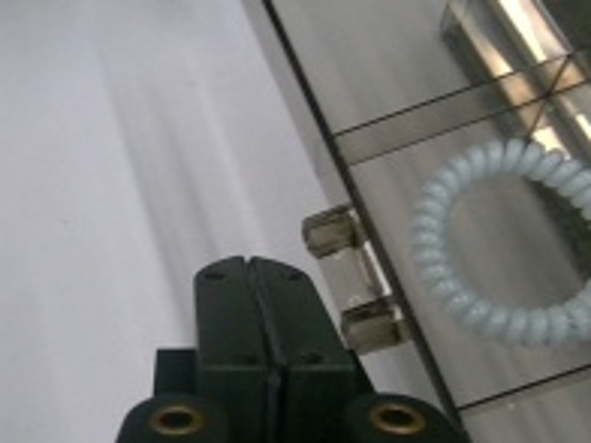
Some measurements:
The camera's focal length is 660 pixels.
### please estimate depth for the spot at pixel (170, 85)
Approximately 271 millimeters

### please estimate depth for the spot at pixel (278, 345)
Approximately 82 millimeters

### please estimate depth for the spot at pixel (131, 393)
Approximately 212 millimeters

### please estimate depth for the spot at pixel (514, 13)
Approximately 246 millimeters

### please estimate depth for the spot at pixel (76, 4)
Approximately 288 millimeters

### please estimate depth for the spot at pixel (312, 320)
Approximately 89 millimeters

